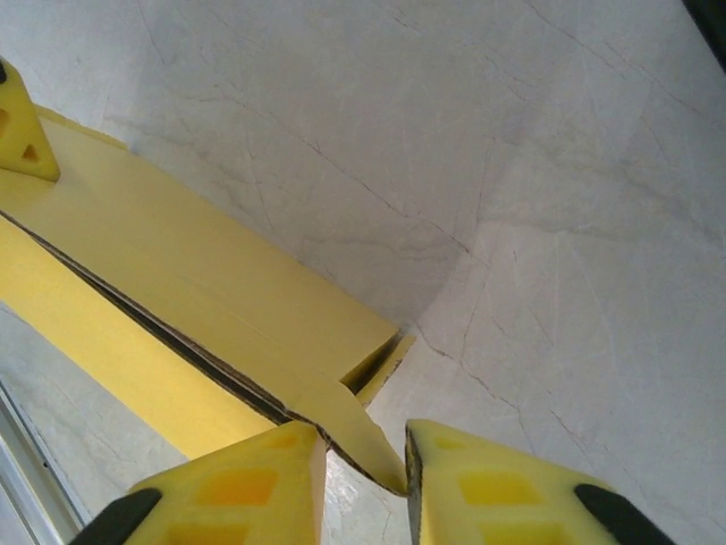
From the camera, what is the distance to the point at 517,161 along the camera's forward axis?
22.1 cm

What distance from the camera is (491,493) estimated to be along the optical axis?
0.071 meters

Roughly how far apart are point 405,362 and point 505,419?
2.23 inches

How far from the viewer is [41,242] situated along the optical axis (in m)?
0.100

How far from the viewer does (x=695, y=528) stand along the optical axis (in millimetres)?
203

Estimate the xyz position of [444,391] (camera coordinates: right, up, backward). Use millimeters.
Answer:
(44, -60, -228)

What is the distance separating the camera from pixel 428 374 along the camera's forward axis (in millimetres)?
230

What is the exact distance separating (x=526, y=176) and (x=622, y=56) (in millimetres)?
71

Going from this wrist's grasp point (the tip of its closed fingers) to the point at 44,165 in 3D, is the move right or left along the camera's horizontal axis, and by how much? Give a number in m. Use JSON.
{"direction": "left", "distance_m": 0.092}

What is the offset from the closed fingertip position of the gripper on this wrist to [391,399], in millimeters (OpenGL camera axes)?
(16, -30, -141)

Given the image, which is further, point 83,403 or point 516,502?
point 83,403

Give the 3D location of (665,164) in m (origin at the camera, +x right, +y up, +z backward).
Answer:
(0.144, 0.052, -0.207)

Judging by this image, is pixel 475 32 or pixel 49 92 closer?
pixel 475 32

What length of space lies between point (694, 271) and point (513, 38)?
14.2 centimetres

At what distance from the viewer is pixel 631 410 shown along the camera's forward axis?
0.209 m

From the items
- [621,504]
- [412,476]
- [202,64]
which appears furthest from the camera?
[202,64]

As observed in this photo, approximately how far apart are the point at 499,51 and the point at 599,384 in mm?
171

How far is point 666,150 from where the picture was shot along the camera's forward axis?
20.7 centimetres

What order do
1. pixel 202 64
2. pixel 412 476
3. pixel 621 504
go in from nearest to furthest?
pixel 621 504 → pixel 412 476 → pixel 202 64

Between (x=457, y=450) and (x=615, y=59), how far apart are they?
0.218 m

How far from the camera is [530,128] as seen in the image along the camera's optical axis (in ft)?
0.722

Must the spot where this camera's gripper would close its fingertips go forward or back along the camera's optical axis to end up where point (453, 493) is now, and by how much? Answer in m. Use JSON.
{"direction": "back", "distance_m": 0.029}

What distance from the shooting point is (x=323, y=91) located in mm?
244

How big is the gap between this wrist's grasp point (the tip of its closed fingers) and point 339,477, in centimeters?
16.6

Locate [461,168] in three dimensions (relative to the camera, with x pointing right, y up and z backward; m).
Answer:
(0.053, 0.054, -0.227)
